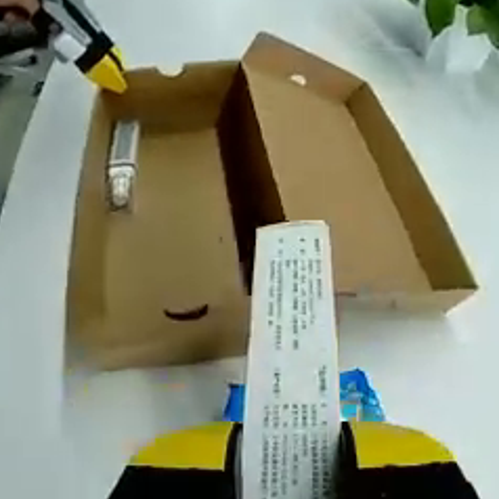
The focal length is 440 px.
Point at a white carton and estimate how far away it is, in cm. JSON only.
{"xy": [292, 414], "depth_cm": 11.4}
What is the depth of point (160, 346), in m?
0.29
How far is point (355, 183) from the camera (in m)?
0.43
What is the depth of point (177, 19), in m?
0.70
